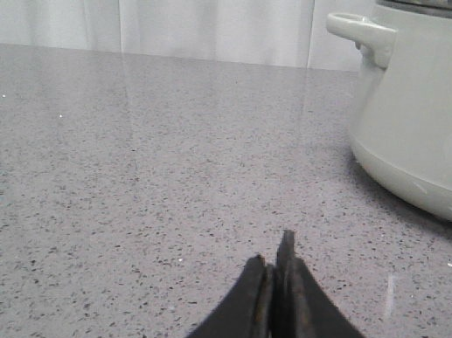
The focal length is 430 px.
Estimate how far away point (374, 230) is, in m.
0.287
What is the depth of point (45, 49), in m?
0.733
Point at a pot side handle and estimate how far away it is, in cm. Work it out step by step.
Position in the image: (356, 28)
Edge pixels: (327, 21), (391, 50)
Apparent size = √((391 - 327)² + (50 - 21)²) = 70 px
Real size ≈ 5.0 cm
Depth = focal length × real size / apparent size = 430 × 5.0 / 70 = 30.7 cm
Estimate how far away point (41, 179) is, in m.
0.315
